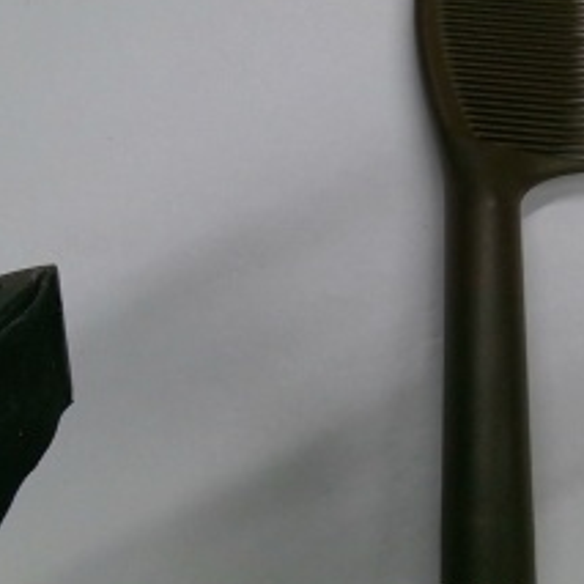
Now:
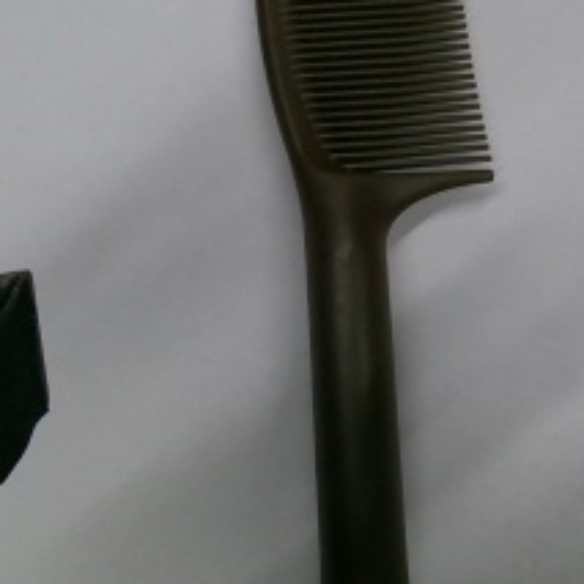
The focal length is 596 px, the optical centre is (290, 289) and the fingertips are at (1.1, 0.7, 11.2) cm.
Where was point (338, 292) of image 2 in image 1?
[481, 233]
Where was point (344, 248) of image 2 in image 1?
[484, 203]
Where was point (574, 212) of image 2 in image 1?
out of view
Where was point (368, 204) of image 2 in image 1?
[506, 169]
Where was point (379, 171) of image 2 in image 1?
[517, 151]
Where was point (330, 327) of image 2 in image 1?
[469, 268]
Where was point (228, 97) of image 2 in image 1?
[381, 87]
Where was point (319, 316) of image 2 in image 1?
[459, 264]
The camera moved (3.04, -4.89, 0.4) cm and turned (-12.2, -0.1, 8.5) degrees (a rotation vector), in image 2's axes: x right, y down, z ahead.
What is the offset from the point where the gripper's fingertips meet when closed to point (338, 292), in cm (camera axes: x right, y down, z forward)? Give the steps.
Match in image 1: (481, 233)
Lens distortion: small
Without the rotation = (481, 233) rotated by (12.2, 0.1, -8.5) degrees = (471, 71)
Parallax in y = 71 - 292 = -221 px
Pixels from centre = 71 - 289 = -218 px
Depth = (focal length × move down - pixels from centre × move ahead) / parallax = (596 × (-4.89) - (-218) × 0.4) / (-221) = (-2914.44 - (-87.2)) / (-221) = -2827.24 / (-221) = 12.8 cm
Right of the camera = (x - centre x) × depth / focal length = (338 - 290) × 12.8 / 596 = 1.0 cm
Down from the camera = (y - centre y) × depth / focal length = (292 - 289) × 12.8 / 596 = 0.1 cm
Offset = (right, down, depth) - fingertips = (1.0, 0.1, 12.8) - (1.1, 0.7, 11.2) = (-0.1, -0.6, 1.6) cm
Is that point where the fingertips would close? no
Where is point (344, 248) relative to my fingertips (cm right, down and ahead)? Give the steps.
Match in image 1: (484, 203)
Lens distortion: small
Without the rotation = (484, 203) rotated by (12.2, 0.1, -8.5) degrees = (472, 37)
Parallax in y = 37 - 248 = -211 px
Pixels from centre = 37 - 289 = -252 px
Depth = (focal length × move down - pixels from centre × move ahead) / parallax = (596 × (-4.89) - (-252) × 0.4) / (-211) = (-2914.44 - (-100.8)) / (-211) = -2813.64 / (-211) = 13.3 cm
Right of the camera = (x - centre x) × depth / focal length = (344 - 290) × 13.3 / 596 = 1.2 cm
Down from the camera = (y - centre y) × depth / focal length = (248 - 289) × 13.3 / 596 = -0.9 cm
Offset = (right, down, depth) - fingertips = (1.2, -0.9, 13.3) - (1.1, 0.7, 11.2) = (0.1, -1.6, 2.1) cm
Is that point where the fingertips would close? no
